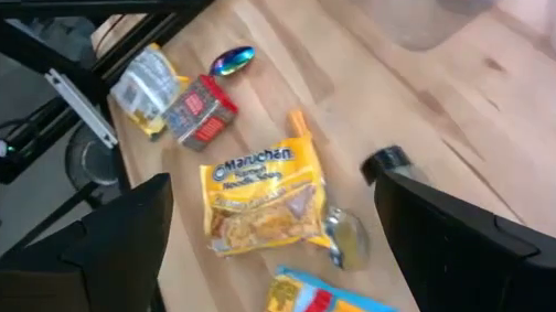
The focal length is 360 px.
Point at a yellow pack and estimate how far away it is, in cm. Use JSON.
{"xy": [264, 186], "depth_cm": 38.2}
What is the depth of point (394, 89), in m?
0.388
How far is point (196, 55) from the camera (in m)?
0.566
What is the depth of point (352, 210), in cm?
36.5
